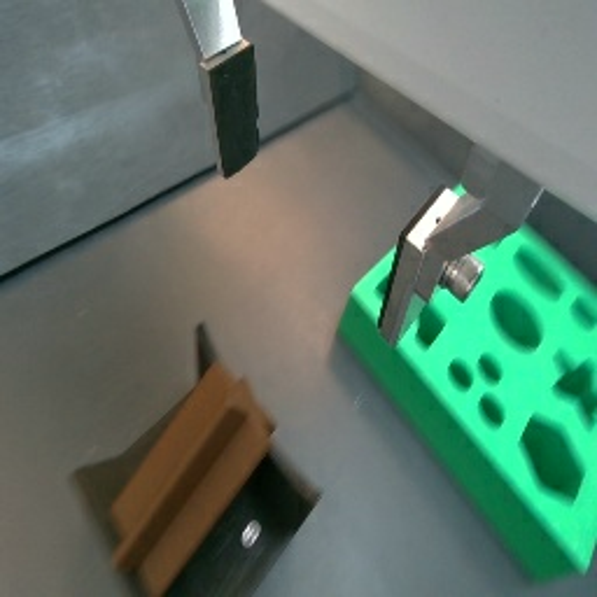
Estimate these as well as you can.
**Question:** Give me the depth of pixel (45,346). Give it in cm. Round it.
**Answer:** 30

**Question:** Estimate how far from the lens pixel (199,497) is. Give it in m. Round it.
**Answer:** 0.21

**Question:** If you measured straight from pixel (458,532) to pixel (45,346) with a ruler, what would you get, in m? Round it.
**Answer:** 0.36

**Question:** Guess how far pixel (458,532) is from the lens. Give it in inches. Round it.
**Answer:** 12

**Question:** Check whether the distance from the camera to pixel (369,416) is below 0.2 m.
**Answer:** Nope

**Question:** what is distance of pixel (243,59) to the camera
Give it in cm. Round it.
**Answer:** 14

